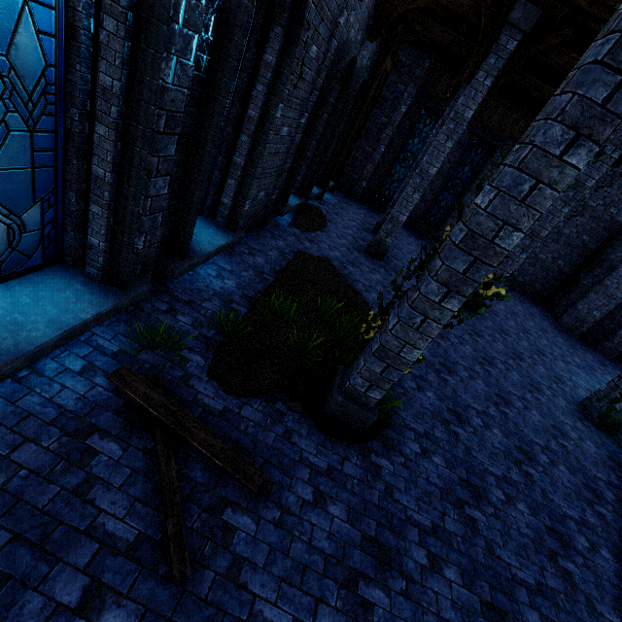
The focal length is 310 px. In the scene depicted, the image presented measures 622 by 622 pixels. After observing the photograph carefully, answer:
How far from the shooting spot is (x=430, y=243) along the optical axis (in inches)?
696

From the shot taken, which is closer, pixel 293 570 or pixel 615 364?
pixel 293 570

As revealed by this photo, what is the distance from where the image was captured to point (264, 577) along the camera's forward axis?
2781 mm

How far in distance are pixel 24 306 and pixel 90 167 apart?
1.53m

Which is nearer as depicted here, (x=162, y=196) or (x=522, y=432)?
(x=162, y=196)

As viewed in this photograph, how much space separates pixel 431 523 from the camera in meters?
3.94

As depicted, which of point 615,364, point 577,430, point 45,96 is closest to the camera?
point 45,96

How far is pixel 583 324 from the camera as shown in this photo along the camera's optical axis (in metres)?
14.9

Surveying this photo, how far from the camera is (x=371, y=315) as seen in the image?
4195 millimetres

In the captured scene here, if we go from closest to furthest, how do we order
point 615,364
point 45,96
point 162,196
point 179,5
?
point 45,96 < point 179,5 < point 162,196 < point 615,364

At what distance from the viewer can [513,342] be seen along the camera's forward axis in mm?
10695

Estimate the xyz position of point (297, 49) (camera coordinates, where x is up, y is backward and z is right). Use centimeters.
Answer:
(404, -480, -20)

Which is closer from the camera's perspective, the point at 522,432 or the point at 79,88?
the point at 79,88

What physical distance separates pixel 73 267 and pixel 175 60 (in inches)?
99.3

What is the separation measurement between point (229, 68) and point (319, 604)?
18.3 feet

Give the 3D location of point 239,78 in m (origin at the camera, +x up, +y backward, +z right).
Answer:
(3.74, -4.99, -1.15)

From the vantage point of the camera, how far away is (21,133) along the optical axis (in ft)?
8.47

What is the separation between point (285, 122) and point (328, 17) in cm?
196

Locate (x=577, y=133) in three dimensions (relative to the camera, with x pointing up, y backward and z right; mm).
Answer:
(1415, -2480, 2128)

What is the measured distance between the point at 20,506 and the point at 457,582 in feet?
14.2

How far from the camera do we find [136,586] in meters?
2.40

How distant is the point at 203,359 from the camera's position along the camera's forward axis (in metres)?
4.37

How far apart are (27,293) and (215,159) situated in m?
3.71
